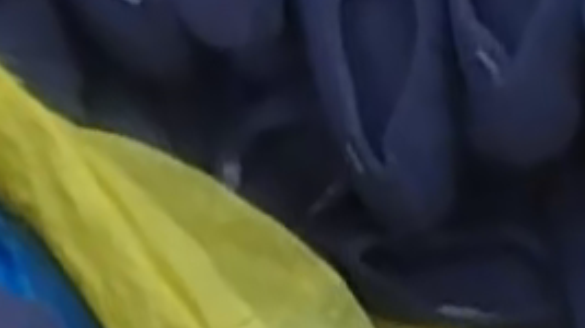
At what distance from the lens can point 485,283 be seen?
3.009ft

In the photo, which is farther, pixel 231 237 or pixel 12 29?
pixel 12 29

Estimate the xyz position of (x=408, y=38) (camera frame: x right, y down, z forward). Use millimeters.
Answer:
(82, -88, 933)

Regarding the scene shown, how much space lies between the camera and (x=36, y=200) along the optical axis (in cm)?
76.4

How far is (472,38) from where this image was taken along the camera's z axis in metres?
0.907

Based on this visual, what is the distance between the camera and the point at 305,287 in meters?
0.877

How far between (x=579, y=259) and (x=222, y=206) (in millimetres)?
248

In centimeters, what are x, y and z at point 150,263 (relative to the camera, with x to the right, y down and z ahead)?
(-8.1, 5.6, 75.6)

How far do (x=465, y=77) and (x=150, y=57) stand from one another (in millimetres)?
223

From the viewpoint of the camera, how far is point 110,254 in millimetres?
749

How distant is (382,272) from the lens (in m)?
0.914

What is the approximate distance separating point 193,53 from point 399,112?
0.499 ft

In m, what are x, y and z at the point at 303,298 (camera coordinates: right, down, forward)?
(0.007, 0.088, 0.875)

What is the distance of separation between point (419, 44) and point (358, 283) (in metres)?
0.173

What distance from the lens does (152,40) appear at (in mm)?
938

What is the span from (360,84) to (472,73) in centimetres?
8.2

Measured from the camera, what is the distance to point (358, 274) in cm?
91.4

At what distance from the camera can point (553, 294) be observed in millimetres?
911

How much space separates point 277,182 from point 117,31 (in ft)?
0.523
